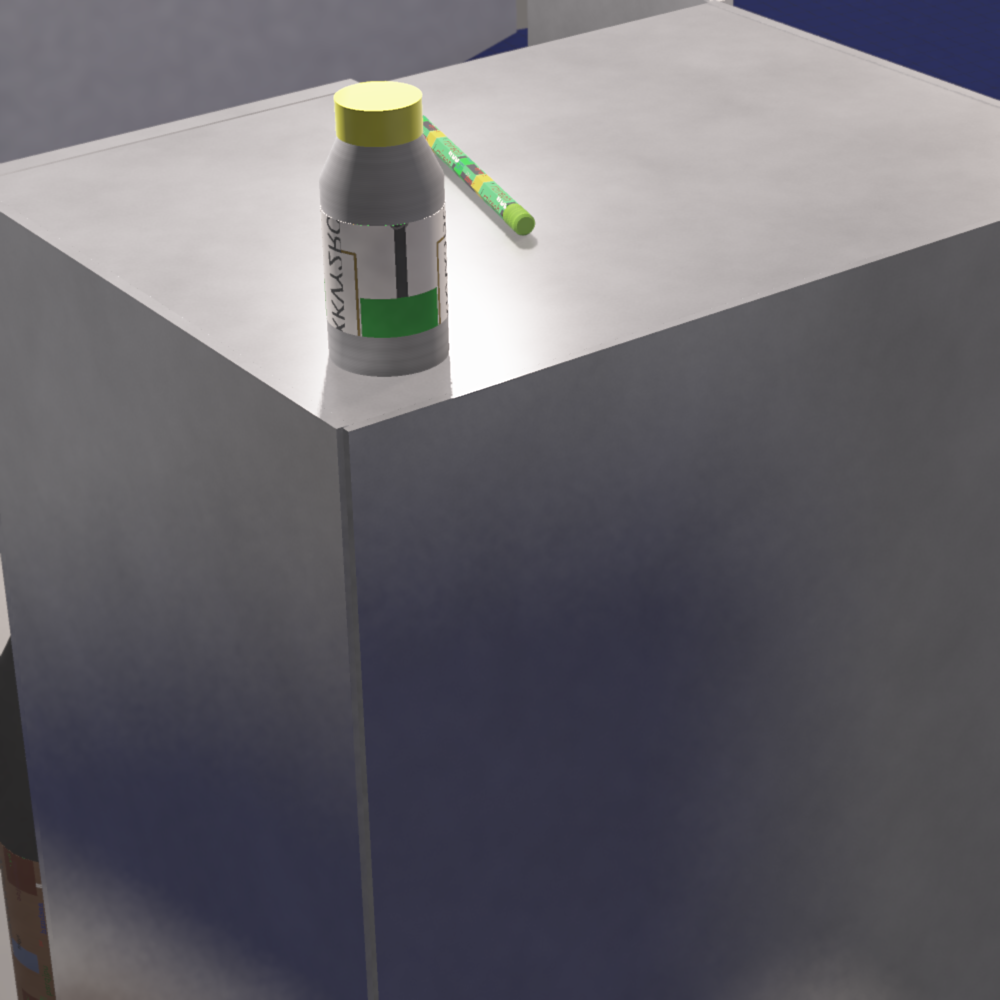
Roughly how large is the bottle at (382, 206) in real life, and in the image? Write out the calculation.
Physical size ≈ 10.2 cm
Edge pixels: (377, 82), (390, 376)
Apparent size = sqrt((390 - 377)^2 + (376 - 82)^2) = 294 px
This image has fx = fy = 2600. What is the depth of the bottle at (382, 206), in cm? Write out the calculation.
Distance = focal length * physical size / apparent size = 2600 * 10.2 / 294 = 90.2 cm
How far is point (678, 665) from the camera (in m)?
1.018
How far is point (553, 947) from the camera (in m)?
1.037
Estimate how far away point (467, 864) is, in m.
0.989
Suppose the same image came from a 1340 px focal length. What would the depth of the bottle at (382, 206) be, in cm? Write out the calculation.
Distance = focal length * physical size / apparent size = 1340 * 10.2 / 294 = 46.5 cm
